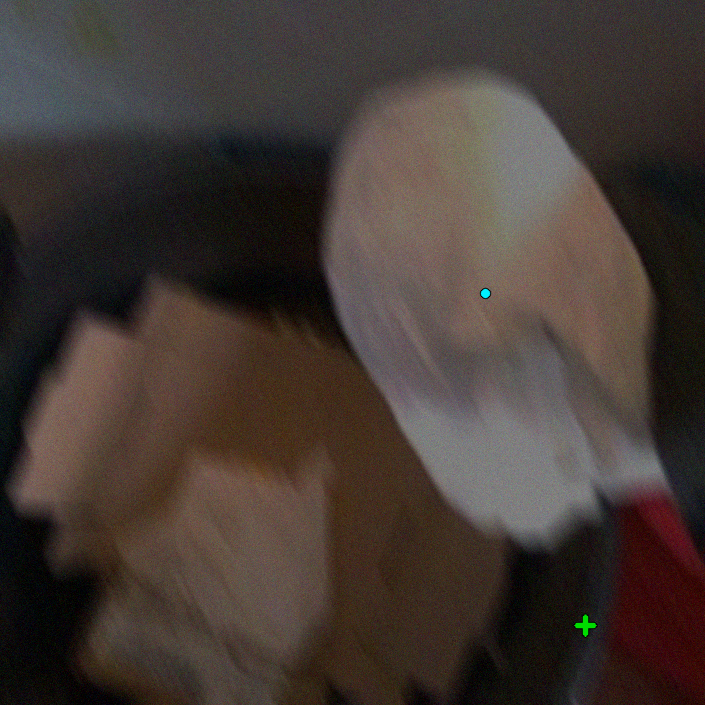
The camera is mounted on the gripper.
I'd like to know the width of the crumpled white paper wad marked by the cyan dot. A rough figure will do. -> 0.03 metres
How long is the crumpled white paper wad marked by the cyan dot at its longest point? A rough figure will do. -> 0.05 metres
